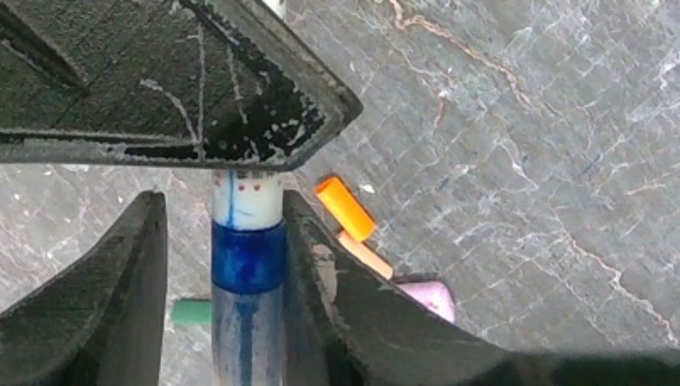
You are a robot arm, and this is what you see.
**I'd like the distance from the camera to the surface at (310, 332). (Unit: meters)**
That's 0.085m.

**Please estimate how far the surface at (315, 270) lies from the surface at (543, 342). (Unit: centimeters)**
Close to 27.9cm.

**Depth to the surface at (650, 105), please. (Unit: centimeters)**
Estimated at 29.0cm.

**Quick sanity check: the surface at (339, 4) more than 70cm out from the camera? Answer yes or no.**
no

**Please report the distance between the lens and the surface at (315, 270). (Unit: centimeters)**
The camera is 10.1cm from the surface at (315, 270).

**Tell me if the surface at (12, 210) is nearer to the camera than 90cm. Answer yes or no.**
yes

